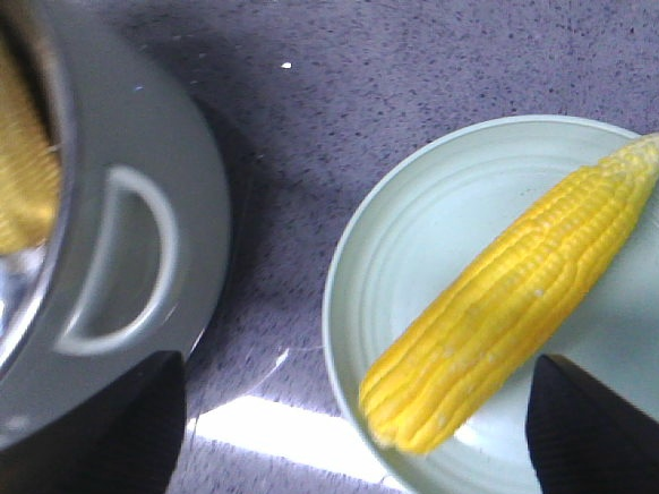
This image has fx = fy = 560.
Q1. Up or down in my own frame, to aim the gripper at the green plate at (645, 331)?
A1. Down

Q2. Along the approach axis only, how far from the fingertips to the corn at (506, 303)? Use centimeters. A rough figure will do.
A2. 11 centimeters

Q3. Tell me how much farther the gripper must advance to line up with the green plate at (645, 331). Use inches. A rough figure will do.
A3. 5 inches

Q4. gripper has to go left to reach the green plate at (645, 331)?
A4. No

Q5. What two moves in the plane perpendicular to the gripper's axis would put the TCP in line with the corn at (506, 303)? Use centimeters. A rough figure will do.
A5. Right: 6 centimeters, down: 3 centimeters

